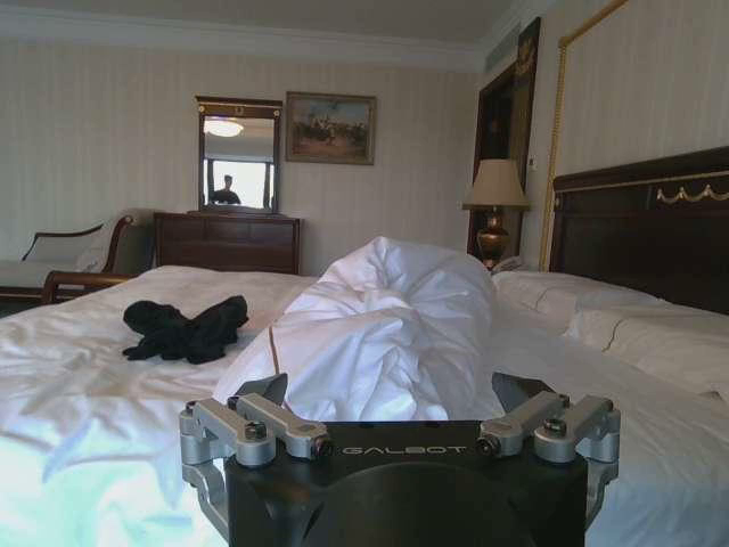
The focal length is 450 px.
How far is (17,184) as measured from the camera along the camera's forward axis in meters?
3.907

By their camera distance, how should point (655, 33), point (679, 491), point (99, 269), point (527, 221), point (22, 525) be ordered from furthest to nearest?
1. point (99, 269)
2. point (527, 221)
3. point (655, 33)
4. point (679, 491)
5. point (22, 525)

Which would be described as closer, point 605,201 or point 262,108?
point 605,201

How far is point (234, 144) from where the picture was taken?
13.015 feet

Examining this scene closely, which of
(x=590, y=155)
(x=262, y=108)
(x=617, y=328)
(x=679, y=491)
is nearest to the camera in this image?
(x=679, y=491)

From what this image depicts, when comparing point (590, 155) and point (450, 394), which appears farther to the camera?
point (590, 155)

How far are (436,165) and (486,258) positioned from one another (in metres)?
1.491

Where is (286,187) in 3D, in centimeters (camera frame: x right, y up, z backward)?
(-73.1, 84.6, -409.2)

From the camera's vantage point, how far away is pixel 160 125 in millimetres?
3931

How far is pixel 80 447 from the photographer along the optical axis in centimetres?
58.2

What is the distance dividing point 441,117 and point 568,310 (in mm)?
2950

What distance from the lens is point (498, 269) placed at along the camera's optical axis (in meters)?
2.711

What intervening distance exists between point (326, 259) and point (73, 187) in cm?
232.4

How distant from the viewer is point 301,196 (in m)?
4.114

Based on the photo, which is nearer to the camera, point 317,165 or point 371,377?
point 371,377

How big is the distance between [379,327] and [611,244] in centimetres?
181.1

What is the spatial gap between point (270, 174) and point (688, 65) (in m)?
3.146

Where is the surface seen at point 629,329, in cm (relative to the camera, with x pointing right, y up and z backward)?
(71.0, -13.4, -120.6)

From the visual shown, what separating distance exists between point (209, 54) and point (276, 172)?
1.160m

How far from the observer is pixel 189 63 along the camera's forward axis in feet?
12.723

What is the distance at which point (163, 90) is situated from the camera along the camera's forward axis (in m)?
3.892

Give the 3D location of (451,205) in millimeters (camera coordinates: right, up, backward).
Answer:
(800, 702, -4228)

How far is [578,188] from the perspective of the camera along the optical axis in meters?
2.262
